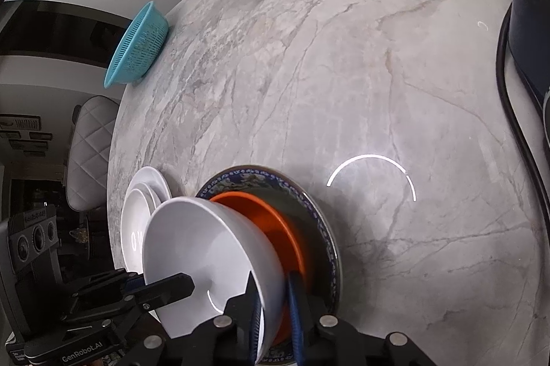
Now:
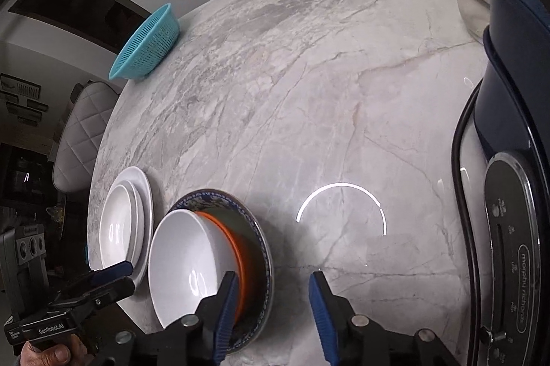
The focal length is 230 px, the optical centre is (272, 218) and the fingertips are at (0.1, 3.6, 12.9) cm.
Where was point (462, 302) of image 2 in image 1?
[538, 259]
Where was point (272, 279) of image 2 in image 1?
[339, 262]
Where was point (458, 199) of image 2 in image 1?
[518, 141]
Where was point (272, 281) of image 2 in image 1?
[339, 264]
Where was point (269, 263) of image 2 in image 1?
[332, 242]
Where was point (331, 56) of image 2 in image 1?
[342, 9]
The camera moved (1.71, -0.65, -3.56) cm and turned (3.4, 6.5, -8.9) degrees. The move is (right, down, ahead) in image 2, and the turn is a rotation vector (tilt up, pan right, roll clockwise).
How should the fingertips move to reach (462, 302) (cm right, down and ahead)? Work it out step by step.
In image 1: (538, 259)
Lens distortion: too large to triangulate
Estimated depth ≈ 12.4 cm
Right of the camera ≈ 14.8 cm
Down from the camera ≈ 6.5 cm
Offset = (right, down, depth) - fingertips = (14.8, 6.5, 12.4) - (0.1, 3.6, 12.9) = (14.7, 2.9, -0.5) cm
Would the fingertips close on that exact spot? no
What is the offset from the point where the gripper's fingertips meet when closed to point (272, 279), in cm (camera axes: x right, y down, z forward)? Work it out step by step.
In image 1: (339, 262)
Lens distortion: small
Without the rotation = (339, 262) rotated by (-3.4, -6.5, 8.9) degrees = (304, 283)
Parallax in x = 304 - 272 = 32 px
Pixels from centre = 304 - 272 = 32 px
Depth = (focal length × move right - pixels from centre × move ahead) / parallax = (230 × 1.71 - 32 × (-3.56)) / 32 = (393.3 - (-113.92)) / 32 = 507.22 / 32 = 15.9 cm
Right of the camera = (x - centre x) × depth / focal length = (272 - 272) × 15.9 / 230 = 0.0 cm
Down from the camera = (y - centre y) × depth / focal length = (279 - 218) × 15.9 / 230 = 4.2 cm
Offset = (right, down, depth) - fingertips = (0.0, 4.2, 15.9) - (0.1, 3.6, 12.9) = (-0.1, 0.6, 3.0) cm
Would the fingertips close on that exact spot? no
